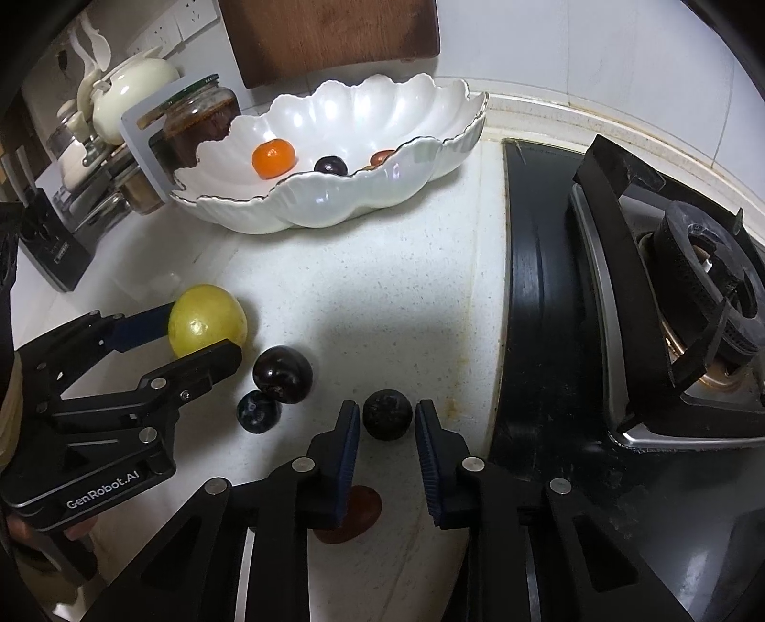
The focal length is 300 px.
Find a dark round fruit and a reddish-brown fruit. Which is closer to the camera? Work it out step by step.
Dark round fruit: pixel (387, 414), depth ≈ 11.9 cm
Reddish-brown fruit: pixel (356, 515), depth ≈ 9.9 cm
Comparison: 9.9 < 11.9
Answer: reddish-brown fruit
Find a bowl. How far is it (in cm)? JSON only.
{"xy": [335, 201], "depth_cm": 15.1}
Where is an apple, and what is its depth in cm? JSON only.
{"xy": [207, 322], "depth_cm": 12.9}
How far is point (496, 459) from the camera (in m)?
0.110
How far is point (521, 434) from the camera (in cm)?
11.4
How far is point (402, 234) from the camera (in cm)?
19.4
